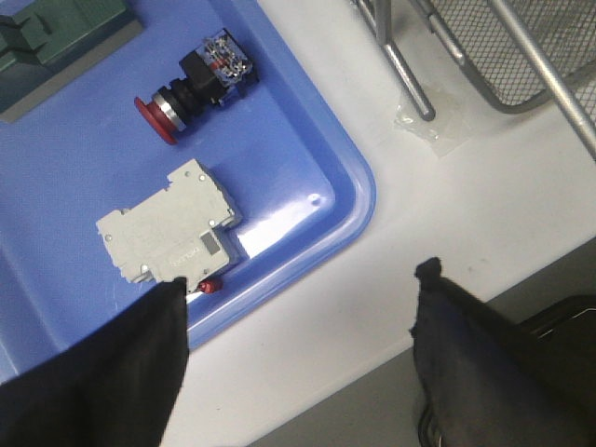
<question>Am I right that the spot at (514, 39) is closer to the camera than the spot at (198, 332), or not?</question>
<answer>Yep</answer>
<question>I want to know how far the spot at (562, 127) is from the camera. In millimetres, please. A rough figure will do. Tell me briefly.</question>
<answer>Looks like 301 millimetres.</answer>
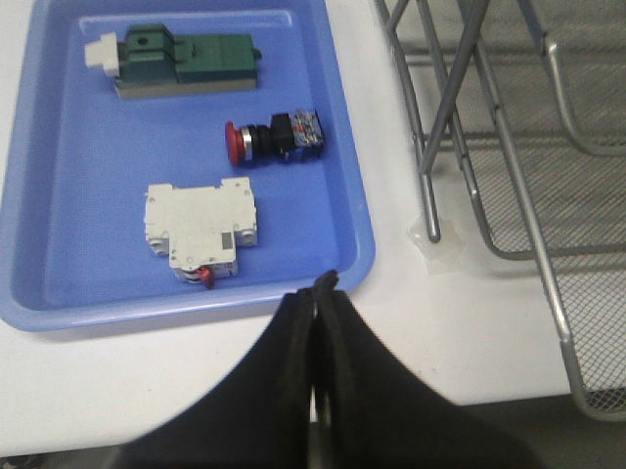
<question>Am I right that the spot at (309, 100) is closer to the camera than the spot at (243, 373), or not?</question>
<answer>Nope</answer>
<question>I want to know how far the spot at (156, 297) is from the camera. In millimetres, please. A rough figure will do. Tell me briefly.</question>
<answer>Looks like 324 millimetres.</answer>
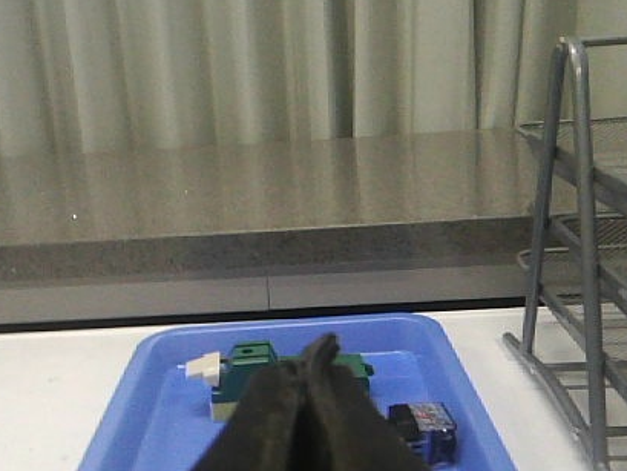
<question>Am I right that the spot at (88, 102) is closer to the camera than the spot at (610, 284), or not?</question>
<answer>Nope</answer>
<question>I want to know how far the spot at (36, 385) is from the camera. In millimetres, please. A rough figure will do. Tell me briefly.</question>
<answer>Looks like 645 millimetres.</answer>
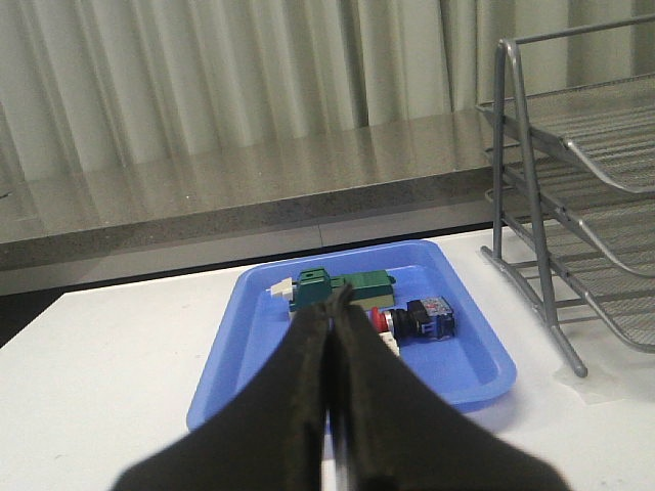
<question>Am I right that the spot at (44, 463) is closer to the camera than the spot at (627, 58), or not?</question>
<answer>Yep</answer>
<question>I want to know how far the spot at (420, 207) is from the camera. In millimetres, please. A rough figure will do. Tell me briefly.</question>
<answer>Looks like 737 millimetres.</answer>
